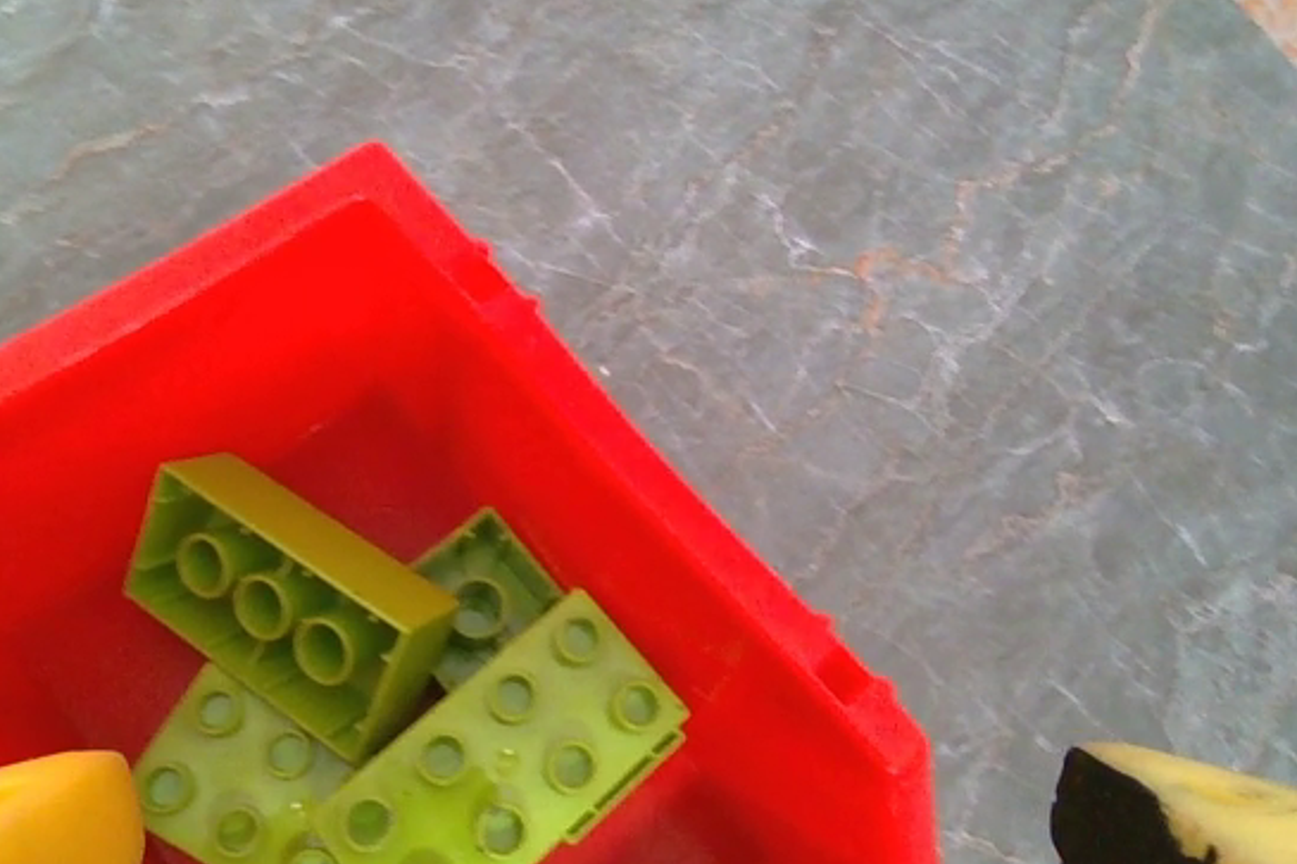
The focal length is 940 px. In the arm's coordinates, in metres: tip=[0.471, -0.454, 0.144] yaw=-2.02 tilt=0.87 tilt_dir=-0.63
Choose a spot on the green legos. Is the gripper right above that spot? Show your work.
Green legos: pixel (422, 734)
Where the gripper would land: (506, 818)
Offset right in the picture ≈ -0.015 m
Offset up in the picture ≈ 0.014 m
Picture right, in the arm's axes = (cos(yaw), sin(yaw)) = (cos(-2.02), sin(-2.02)) = (-0.434, -0.901)
Picture up, in the arm's axes = (-sin(yaw), cos(yaw)) = (0.901, -0.434)
Move = offset right × picture right + offset up × picture up = -0.015 × (-0.434, -0.901) + 0.014 × (0.901, -0.434) = (0.019, 0.007) m
Target = tip + move = (0.471, -0.454) + (0.019, 0.007) = (0.490, -0.447) m
Distance to move = √(0.019² + 0.007²) = 0.02025 m
Lined up (within 0.02 m)? 0.02025 ≥ 0.02, so no
